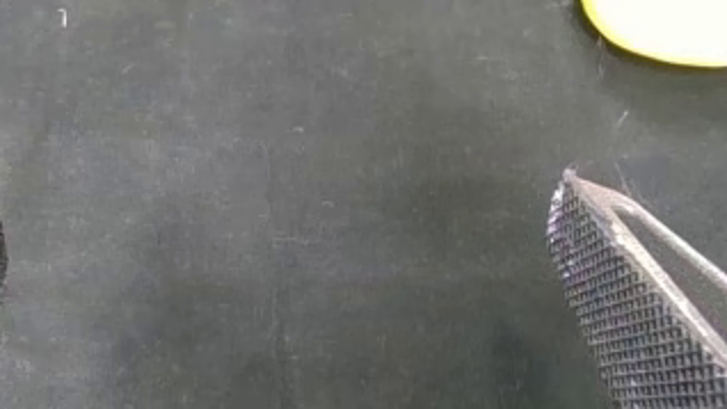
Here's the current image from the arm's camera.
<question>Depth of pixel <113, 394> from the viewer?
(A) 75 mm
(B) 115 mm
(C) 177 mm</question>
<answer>C</answer>
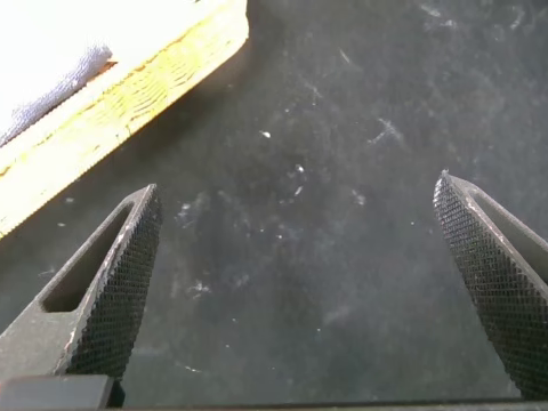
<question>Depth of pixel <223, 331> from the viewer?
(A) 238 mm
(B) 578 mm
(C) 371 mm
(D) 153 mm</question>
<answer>A</answer>
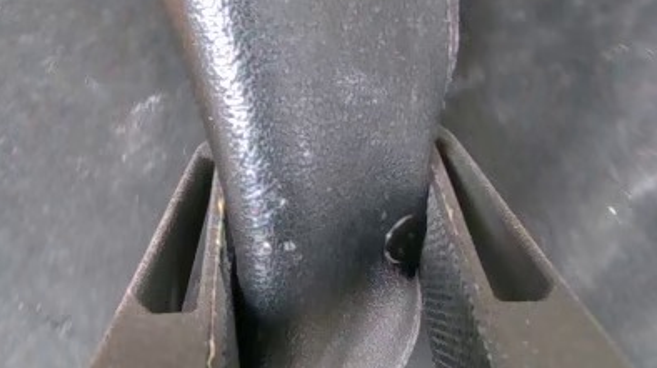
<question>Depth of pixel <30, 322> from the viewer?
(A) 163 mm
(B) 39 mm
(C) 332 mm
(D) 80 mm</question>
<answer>A</answer>
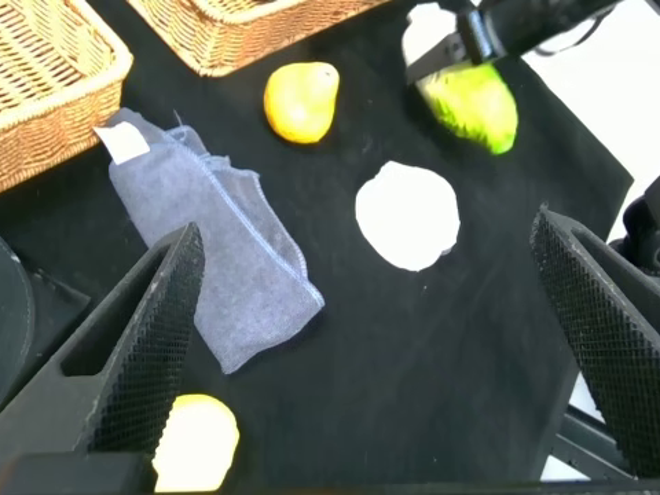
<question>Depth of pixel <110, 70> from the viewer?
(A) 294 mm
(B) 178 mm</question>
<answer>A</answer>
